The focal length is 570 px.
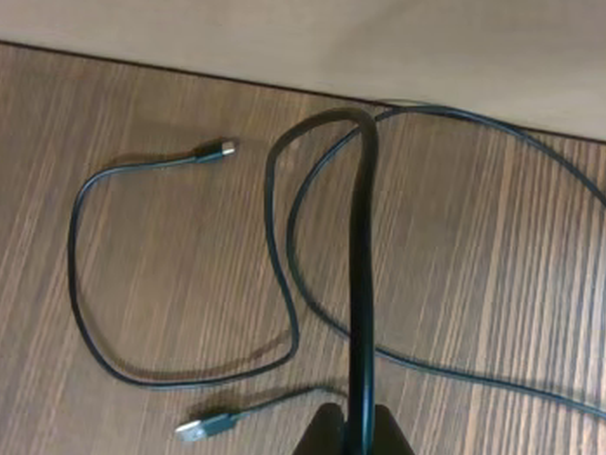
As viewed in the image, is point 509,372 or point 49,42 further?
point 49,42

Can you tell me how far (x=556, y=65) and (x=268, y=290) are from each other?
0.627 feet

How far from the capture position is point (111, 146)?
0.350 meters

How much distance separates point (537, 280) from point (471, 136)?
0.092 meters

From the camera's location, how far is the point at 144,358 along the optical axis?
328 millimetres

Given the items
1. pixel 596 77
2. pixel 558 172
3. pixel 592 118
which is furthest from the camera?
pixel 558 172

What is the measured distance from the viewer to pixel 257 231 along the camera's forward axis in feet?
1.089

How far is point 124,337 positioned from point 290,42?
18.9cm

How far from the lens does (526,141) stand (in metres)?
0.320

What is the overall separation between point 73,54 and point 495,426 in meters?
0.337

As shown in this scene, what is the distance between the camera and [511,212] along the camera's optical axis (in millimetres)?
316

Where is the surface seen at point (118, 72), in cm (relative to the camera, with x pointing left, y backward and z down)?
(11.2, -35.7, -9.6)

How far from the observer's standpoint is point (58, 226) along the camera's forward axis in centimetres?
34.7

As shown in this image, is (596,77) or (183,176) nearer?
(596,77)

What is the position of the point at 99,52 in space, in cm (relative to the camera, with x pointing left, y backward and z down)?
(12.2, -35.2, -10.6)

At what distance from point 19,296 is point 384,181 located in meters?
0.223

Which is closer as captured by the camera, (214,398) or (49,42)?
(214,398)

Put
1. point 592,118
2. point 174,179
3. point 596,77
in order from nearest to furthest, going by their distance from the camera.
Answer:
1. point 596,77
2. point 592,118
3. point 174,179

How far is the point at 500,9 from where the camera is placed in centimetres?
21.0

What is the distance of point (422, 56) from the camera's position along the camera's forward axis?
26.3 centimetres

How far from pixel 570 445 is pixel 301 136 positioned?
23.0cm

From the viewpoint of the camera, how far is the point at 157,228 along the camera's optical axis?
0.339 meters

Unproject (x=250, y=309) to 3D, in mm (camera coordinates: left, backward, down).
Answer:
(29, -325, 47)
